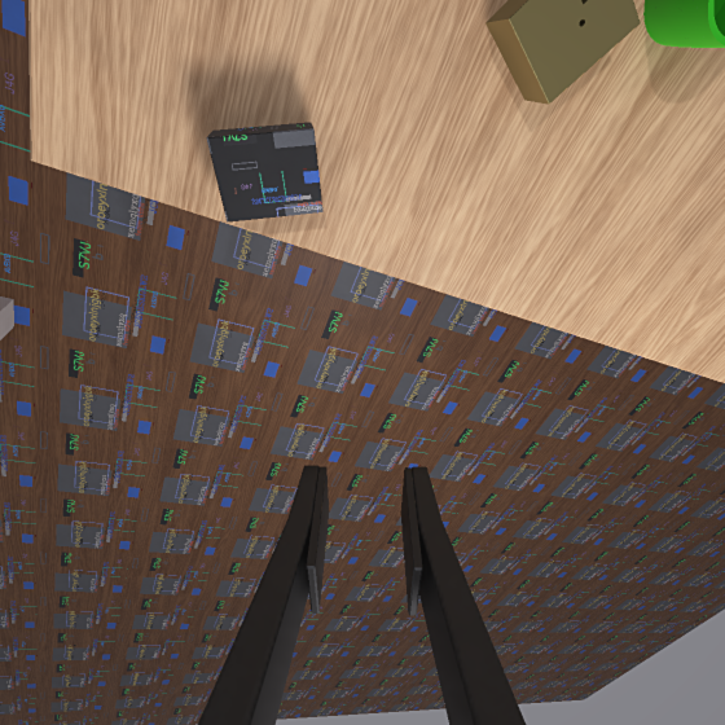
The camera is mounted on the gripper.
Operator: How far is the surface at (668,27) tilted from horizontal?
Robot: 88 degrees
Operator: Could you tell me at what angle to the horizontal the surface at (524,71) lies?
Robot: 90 degrees
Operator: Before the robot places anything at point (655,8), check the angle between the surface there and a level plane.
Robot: 87 degrees
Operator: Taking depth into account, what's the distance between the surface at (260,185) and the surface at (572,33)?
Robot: 25.5 cm
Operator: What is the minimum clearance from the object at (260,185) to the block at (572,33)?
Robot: 15.5 cm
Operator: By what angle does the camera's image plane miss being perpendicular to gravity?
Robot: 37 degrees
